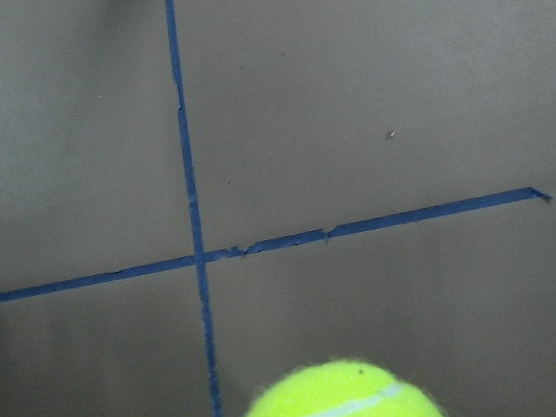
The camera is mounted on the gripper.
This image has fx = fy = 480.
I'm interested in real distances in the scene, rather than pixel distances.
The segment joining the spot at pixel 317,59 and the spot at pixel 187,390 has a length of 13 in.
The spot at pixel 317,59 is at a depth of 19 in.
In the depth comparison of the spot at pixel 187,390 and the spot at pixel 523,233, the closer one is the spot at pixel 523,233.
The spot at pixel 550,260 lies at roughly 15 in from the camera.
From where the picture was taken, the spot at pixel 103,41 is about 22 in away.
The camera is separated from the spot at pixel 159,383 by 19 in.
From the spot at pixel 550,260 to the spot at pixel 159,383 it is 14 in.
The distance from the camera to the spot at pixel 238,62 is 20 in.
